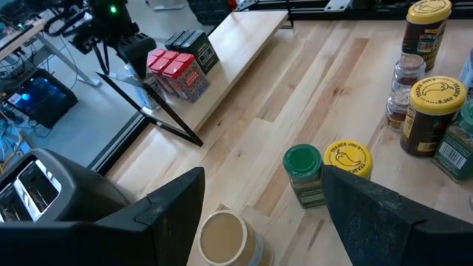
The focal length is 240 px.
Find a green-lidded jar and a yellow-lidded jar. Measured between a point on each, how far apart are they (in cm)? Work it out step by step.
Green-lidded jar: pixel (303, 158), depth: about 27.8 cm
Yellow-lidded jar: pixel (347, 154), depth: about 25.9 cm
Offset in the image plane: about 4.4 cm
Depth offset = 27.8 - 25.9 = 1.9 cm
Total distance = sqrt(offset in the image plane^2 + depth offset^2) = sqrt(4.4^2 + 1.9^2) = 4.8 cm
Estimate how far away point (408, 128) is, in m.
0.310
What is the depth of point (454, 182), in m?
0.300
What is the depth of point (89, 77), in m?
3.019
